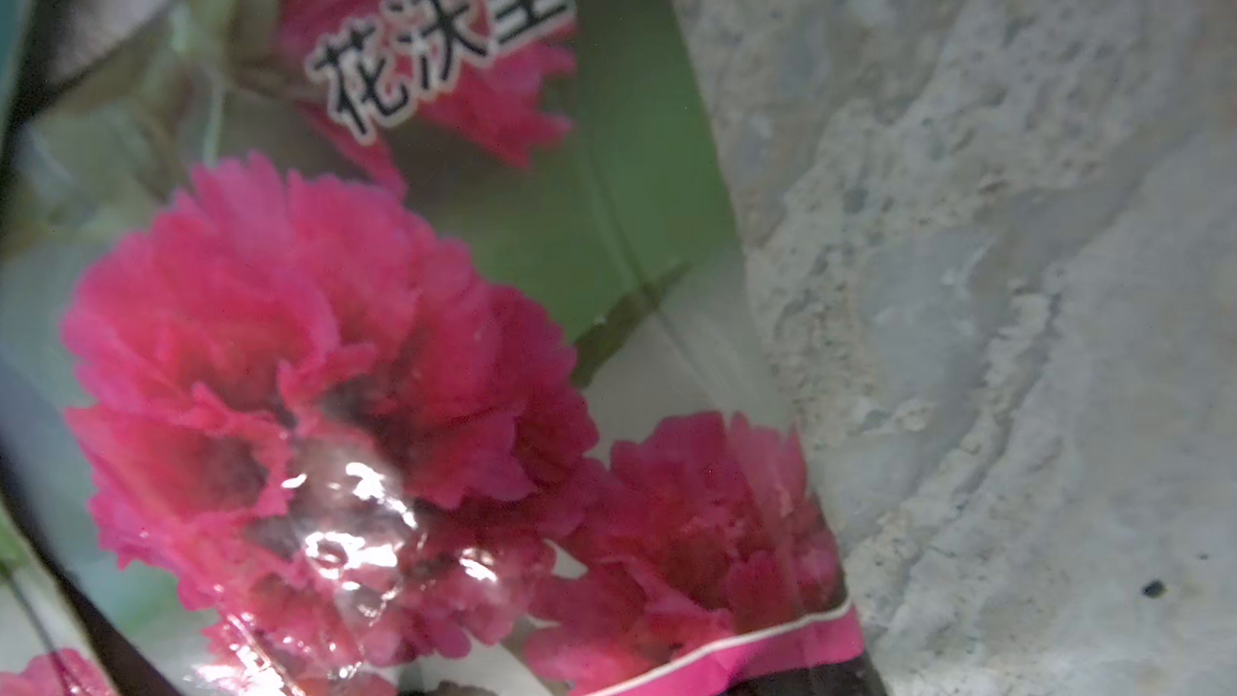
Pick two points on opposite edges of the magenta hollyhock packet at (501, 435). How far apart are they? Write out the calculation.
Physical span ≈ 11.6 cm
Endpoints: (63, 574), (762, 353)
Span in the image = √((762 − 63)² + (574 − 353)²) = 733 px
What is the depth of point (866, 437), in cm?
7.4
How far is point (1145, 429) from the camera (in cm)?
7.3
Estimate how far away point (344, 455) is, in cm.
7.6
